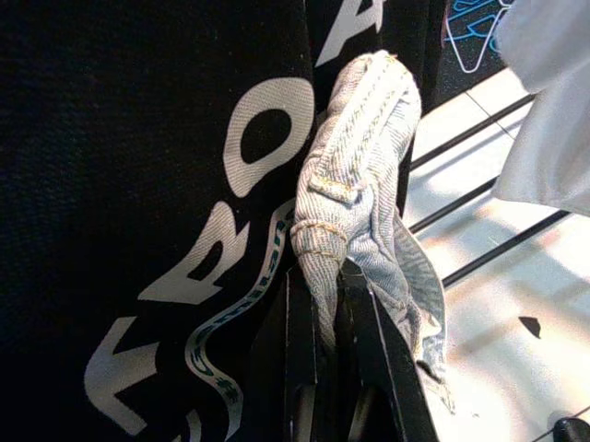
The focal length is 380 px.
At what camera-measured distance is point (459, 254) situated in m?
0.78

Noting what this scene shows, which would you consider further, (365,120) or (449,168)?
(449,168)

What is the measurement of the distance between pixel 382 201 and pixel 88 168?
0.211 feet

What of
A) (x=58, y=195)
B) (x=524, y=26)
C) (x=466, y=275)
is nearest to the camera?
(x=58, y=195)

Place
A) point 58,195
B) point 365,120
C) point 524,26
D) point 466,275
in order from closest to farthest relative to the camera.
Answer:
point 58,195, point 365,120, point 524,26, point 466,275

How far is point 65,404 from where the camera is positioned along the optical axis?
3.73 inches

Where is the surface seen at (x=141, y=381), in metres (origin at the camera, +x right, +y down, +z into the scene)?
(-0.043, 0.045, 0.101)

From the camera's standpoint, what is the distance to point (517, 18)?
1.347ft

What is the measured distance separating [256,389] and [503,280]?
0.81 meters

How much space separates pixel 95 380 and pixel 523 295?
821 mm

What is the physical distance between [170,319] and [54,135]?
0.05m

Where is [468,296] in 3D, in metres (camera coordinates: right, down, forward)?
(0.340, 0.159, 0.747)

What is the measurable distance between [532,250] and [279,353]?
2.778 feet

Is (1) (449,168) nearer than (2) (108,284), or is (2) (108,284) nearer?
(2) (108,284)

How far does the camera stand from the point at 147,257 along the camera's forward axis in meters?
0.08

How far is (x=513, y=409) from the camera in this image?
66.8cm

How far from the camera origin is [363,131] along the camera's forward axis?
91 mm

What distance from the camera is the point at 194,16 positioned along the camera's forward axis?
0.07 m

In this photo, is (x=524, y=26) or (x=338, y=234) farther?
(x=524, y=26)

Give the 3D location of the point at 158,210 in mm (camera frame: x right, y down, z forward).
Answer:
(-28, -1, 74)

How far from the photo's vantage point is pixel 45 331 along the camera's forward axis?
2.88 inches

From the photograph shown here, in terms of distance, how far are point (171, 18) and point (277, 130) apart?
0.108 feet

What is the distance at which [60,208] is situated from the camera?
0.06 metres
